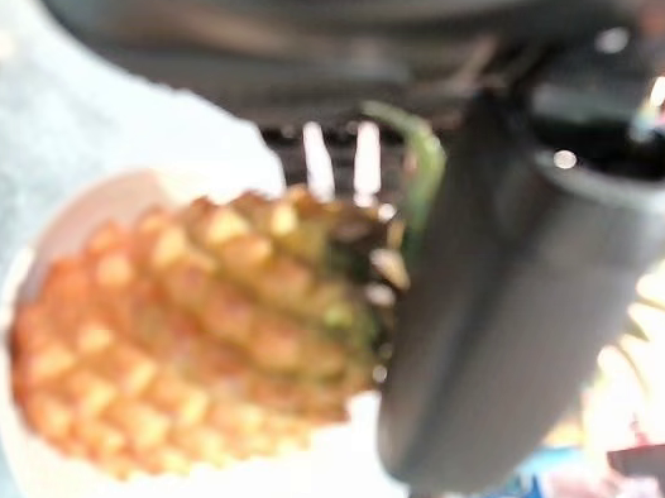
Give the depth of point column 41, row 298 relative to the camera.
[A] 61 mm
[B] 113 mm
[B] 113 mm
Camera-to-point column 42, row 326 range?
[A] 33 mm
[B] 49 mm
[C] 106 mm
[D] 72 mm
[C] 106 mm
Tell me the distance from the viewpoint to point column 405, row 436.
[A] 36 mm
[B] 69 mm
[B] 69 mm
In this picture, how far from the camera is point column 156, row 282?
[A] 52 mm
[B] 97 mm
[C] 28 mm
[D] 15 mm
[B] 97 mm
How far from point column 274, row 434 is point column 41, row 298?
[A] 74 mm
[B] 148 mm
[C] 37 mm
[A] 74 mm
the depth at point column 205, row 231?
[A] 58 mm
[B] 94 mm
[B] 94 mm
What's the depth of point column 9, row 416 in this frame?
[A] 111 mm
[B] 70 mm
[A] 111 mm
